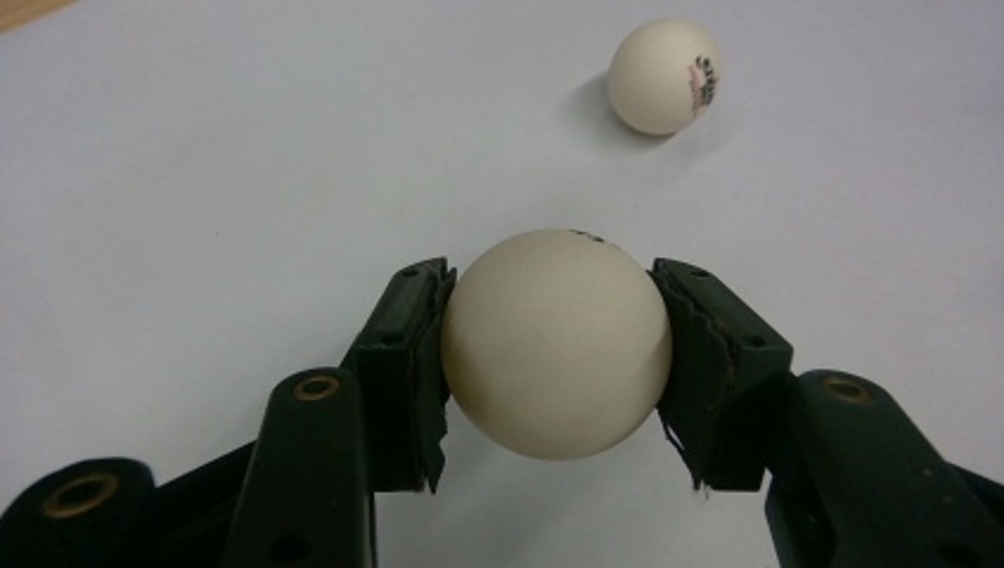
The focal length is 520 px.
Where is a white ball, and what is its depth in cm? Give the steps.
Pixel: (664, 76)
Edges: (609, 76), (718, 76)
Size in the image = 718 - 609 = 109 px
Actual size ~ 3.7 cm
Distance = focal length * actual size / size in the image = 520 * 3.7 / 109 = 17.7 cm
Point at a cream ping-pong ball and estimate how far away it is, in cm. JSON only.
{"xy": [555, 339], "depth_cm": 7.1}
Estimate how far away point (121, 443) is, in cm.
15.4
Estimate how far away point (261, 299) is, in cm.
17.5
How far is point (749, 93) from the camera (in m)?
0.21
